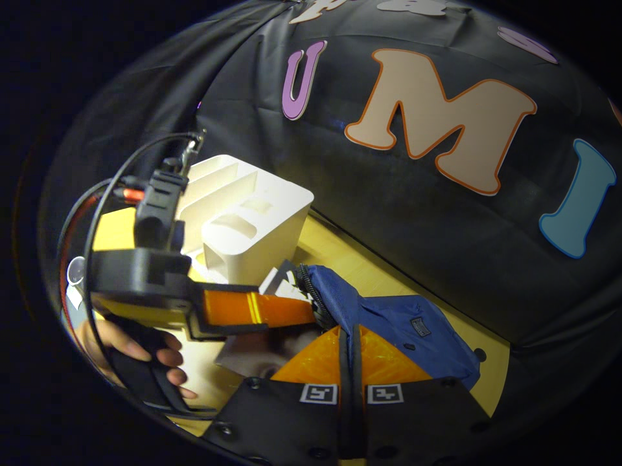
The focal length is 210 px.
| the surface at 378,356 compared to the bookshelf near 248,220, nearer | The surface at 378,356. |
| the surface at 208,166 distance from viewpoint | 21 in. |
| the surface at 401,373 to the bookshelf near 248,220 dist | 14 in. |
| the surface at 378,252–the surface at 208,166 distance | 23 in. |
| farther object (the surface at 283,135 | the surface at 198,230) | The surface at 283,135. |
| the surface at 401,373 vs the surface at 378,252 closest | The surface at 401,373. |
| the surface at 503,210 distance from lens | 11 in. |
